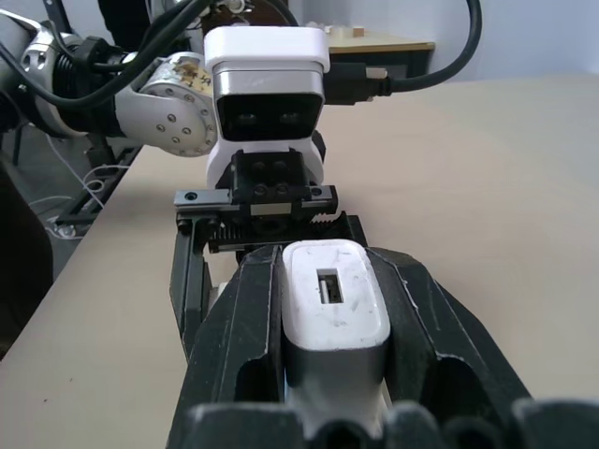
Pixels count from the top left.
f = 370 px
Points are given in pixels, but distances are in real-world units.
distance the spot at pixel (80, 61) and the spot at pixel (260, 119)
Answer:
0.152m
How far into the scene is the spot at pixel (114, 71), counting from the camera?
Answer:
0.239m
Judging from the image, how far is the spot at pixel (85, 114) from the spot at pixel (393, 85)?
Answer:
0.205m
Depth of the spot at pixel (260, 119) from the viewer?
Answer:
0.161m
